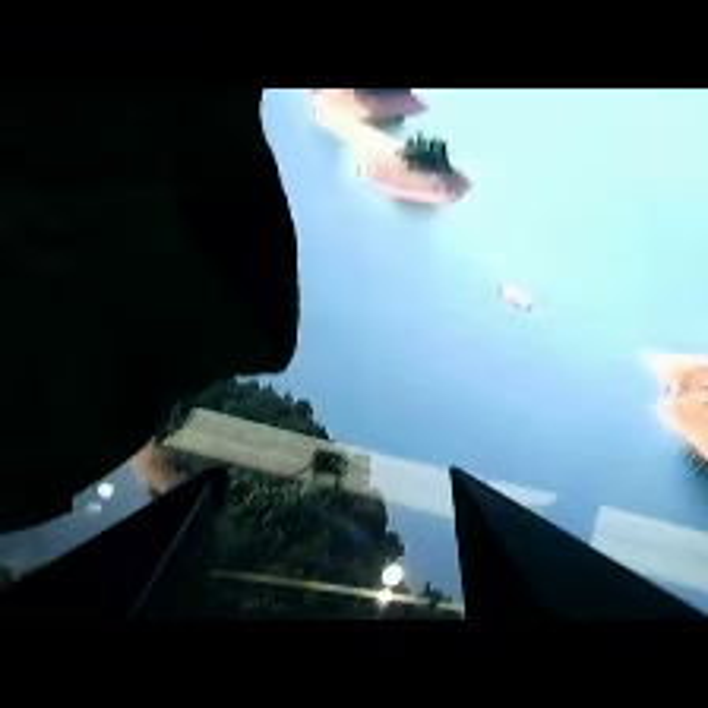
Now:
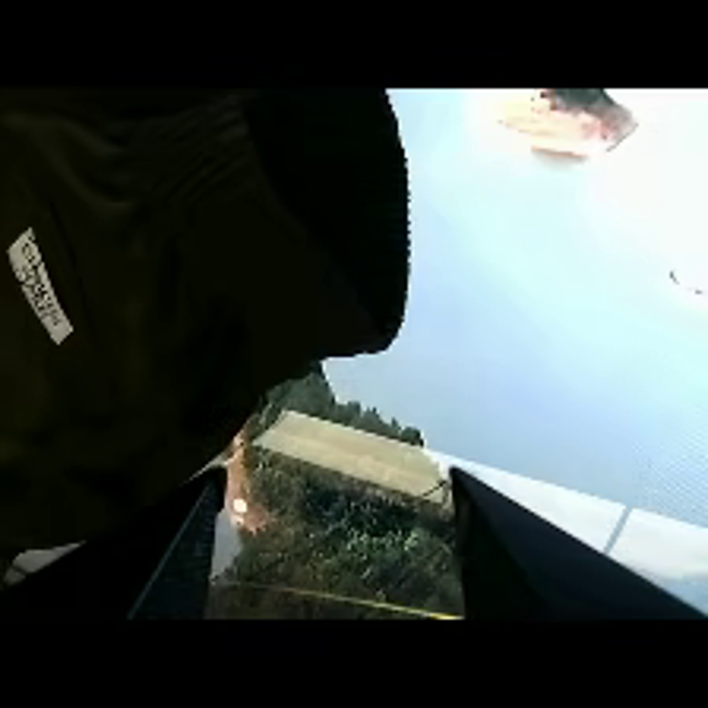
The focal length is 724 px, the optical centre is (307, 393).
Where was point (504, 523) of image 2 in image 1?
on the gripper
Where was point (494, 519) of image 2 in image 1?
on the gripper
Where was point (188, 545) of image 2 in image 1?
on the gripper
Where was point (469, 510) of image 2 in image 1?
on the gripper
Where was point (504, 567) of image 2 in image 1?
on the gripper
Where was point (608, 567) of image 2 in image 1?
on the gripper
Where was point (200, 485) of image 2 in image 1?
on the gripper
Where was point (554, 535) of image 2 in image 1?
on the gripper
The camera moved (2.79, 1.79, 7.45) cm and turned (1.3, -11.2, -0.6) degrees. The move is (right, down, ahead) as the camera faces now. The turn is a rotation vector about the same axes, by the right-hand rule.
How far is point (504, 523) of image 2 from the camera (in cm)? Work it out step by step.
In image 1: it moves with the camera, so can't triangulate
Depth: about 13.3 cm
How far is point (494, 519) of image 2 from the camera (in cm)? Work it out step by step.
In image 1: it moves with the camera, so can't triangulate
Depth: about 13.4 cm
